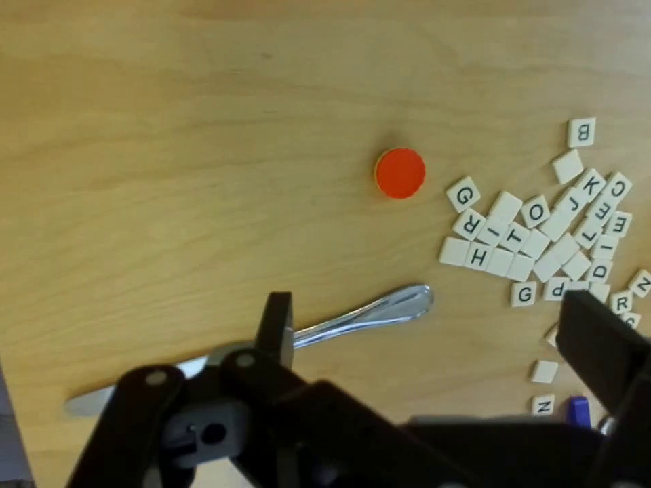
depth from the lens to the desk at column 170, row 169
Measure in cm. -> 29.4 cm
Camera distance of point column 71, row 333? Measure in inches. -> 12.1 in
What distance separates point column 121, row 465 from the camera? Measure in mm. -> 84 mm
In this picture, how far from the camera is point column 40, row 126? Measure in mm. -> 273 mm
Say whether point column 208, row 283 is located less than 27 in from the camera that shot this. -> yes
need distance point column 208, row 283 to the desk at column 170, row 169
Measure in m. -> 0.075 m
